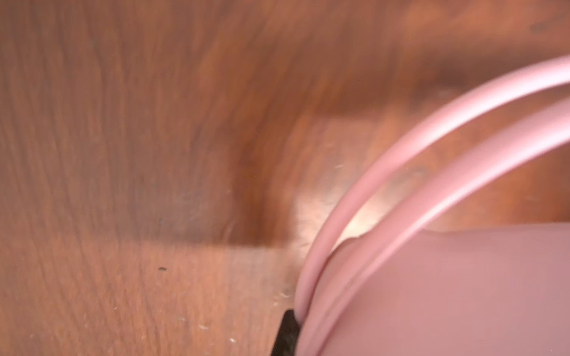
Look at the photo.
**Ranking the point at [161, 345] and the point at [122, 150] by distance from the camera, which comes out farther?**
The point at [161, 345].

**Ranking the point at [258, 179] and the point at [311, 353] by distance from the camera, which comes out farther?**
The point at [258, 179].

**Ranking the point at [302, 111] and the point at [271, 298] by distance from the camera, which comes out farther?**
The point at [271, 298].

